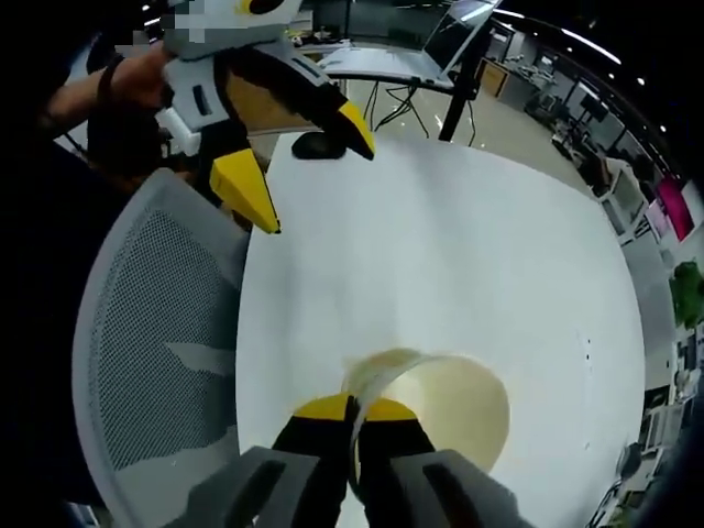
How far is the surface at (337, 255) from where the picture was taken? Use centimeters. 29.6 cm
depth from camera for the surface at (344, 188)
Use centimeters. 34.3 cm
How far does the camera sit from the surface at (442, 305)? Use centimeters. 28.0 cm
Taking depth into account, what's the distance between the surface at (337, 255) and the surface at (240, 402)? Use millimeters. 219 mm
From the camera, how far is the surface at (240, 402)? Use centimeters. 21.8 cm
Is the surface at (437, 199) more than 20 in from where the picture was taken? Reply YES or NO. NO
